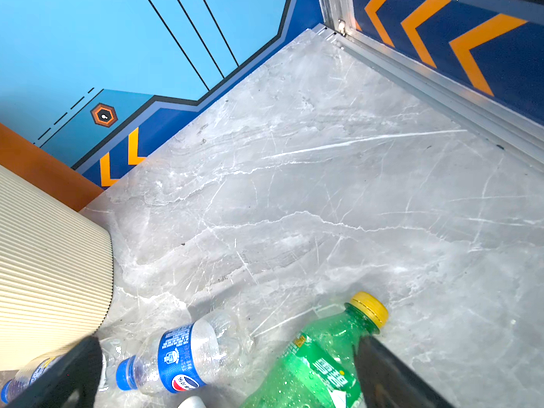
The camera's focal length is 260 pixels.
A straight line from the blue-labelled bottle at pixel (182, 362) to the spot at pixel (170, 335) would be 3.2 cm long.
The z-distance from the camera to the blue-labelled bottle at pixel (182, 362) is 24.2 cm.
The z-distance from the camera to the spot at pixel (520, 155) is 28.1 cm.
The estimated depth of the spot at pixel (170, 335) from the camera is 26.2 cm.
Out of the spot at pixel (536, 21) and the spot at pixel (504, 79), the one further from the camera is the spot at pixel (504, 79).
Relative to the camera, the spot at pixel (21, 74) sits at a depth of 35.0 cm.
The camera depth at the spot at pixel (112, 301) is 37.7 cm.
